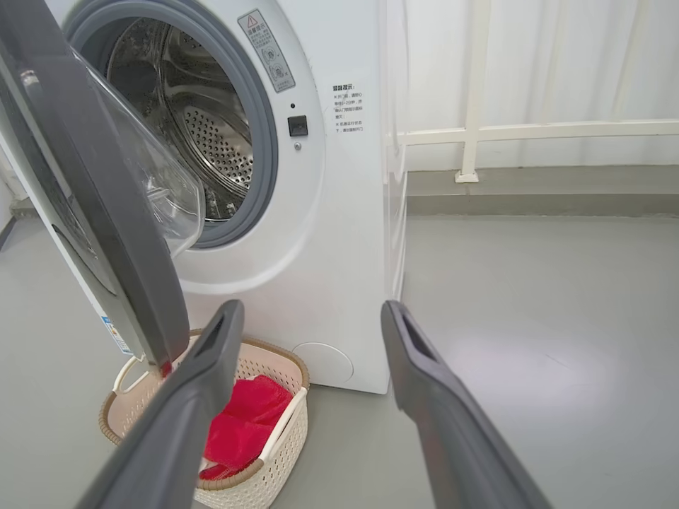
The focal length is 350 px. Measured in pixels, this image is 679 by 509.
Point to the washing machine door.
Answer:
(96,191)

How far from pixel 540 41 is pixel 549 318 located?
2.655 ft

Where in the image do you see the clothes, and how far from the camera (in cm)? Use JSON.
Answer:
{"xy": [245, 425], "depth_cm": 45.2}

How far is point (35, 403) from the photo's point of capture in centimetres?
62.6

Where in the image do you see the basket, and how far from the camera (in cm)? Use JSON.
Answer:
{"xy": [281, 452], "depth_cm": 42.4}

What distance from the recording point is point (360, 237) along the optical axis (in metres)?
0.429

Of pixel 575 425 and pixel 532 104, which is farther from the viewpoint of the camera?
pixel 532 104

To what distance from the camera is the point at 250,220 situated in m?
0.472

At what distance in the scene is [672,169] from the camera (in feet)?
3.796

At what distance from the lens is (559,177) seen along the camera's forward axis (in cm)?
117.7

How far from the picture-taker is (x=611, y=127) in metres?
1.059

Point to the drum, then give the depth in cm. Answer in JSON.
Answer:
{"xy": [216, 141], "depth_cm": 74.2}

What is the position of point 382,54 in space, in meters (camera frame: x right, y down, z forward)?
(0.040, -0.190, 0.332)

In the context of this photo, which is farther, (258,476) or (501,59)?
(501,59)

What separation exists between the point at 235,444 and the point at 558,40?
1.268 meters

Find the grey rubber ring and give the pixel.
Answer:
(265, 141)

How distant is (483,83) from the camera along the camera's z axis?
1040 millimetres

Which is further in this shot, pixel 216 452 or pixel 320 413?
pixel 320 413

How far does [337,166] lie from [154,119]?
514 mm

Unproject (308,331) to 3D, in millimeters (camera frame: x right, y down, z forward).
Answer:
(-49, 119, 530)

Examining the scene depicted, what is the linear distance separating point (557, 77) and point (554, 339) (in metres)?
0.818

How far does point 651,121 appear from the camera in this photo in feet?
3.442
